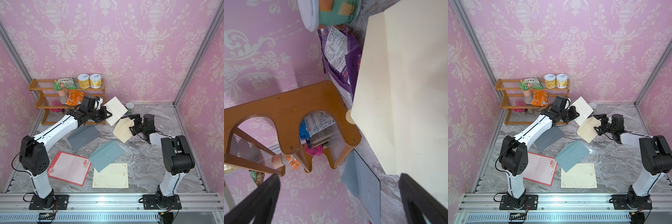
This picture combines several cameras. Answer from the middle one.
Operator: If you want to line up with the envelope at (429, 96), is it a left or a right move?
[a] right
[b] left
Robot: a
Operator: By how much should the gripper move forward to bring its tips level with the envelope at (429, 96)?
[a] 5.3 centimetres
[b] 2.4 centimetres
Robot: a
